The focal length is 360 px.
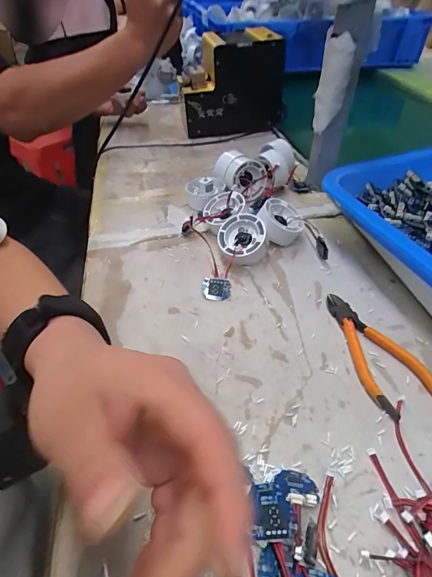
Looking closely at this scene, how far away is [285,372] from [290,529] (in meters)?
0.117

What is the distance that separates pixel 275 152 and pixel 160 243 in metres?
0.220

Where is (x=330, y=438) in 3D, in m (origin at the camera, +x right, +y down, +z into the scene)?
(0.082, 0.108, 0.257)

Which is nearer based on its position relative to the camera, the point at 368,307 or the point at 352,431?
the point at 352,431

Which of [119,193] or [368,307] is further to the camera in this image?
[119,193]

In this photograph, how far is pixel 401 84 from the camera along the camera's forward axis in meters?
0.899

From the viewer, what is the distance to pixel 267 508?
0.209 meters

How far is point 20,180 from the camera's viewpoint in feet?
2.612

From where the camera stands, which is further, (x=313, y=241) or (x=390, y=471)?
(x=313, y=241)

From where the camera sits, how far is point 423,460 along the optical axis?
247mm

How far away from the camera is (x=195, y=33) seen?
1317mm

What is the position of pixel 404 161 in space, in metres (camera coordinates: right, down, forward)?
(0.223, -0.149, 0.422)

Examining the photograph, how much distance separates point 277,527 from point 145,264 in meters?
0.286

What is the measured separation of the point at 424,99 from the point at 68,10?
1304mm

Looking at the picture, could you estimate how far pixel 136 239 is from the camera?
17.77 inches

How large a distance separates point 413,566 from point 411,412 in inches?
4.07

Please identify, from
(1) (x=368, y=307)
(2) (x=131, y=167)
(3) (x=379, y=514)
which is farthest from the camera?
(2) (x=131, y=167)

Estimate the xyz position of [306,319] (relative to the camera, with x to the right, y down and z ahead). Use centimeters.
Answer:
(8.7, 3.0, 34.3)

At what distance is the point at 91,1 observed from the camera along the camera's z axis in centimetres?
129.0

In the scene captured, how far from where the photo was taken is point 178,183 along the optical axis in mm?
565

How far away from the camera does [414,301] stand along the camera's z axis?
0.350 m

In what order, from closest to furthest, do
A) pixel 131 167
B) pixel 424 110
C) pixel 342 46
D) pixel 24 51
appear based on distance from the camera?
pixel 342 46 → pixel 131 167 → pixel 424 110 → pixel 24 51

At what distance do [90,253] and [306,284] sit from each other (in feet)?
0.818
